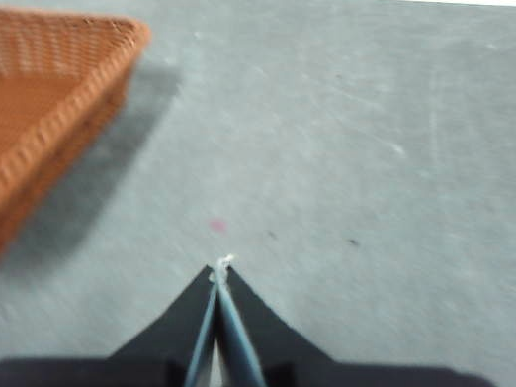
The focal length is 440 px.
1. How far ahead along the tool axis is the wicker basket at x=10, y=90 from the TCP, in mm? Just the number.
309
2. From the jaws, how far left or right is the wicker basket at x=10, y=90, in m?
left: 0.198
